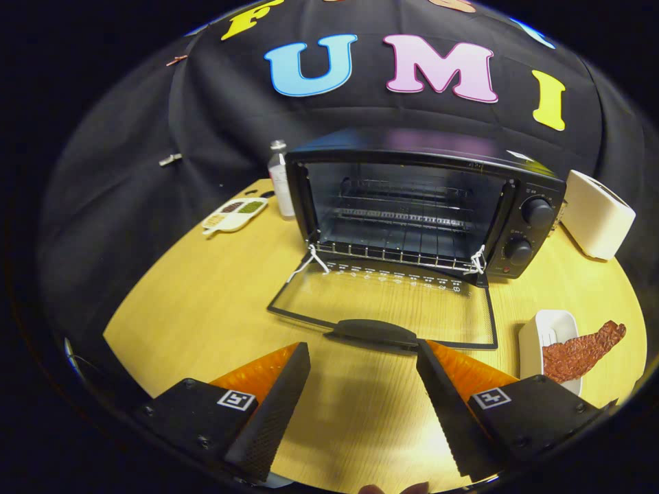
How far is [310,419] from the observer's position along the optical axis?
0.158 meters

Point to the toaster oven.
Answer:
(421,202)

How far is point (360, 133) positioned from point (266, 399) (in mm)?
353

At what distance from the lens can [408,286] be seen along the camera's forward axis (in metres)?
0.267

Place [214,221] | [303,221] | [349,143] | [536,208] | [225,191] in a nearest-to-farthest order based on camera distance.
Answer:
1. [536,208]
2. [349,143]
3. [303,221]
4. [214,221]
5. [225,191]

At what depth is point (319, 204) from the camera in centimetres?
30.3

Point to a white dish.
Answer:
(548,329)

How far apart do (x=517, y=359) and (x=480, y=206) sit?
0.763 ft

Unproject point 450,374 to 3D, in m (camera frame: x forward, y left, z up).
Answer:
(0.083, -0.058, -0.074)

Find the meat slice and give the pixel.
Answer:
(581,351)

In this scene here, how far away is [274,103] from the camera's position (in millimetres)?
591

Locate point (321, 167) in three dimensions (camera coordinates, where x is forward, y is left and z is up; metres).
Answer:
(0.284, 0.013, 0.121)

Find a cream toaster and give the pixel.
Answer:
(596, 214)

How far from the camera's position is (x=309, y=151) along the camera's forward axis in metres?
0.224

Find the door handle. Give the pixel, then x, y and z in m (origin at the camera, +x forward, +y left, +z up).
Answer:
(375,332), at (0.206, -0.044, -0.098)

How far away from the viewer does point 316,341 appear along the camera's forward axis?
0.234m

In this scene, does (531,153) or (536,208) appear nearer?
(536,208)

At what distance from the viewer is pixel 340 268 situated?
31.7 cm

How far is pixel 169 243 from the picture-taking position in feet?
2.423

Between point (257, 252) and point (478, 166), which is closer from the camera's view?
point (478, 166)

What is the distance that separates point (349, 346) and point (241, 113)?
2.757 ft

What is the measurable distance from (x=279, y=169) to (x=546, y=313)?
47.9 cm
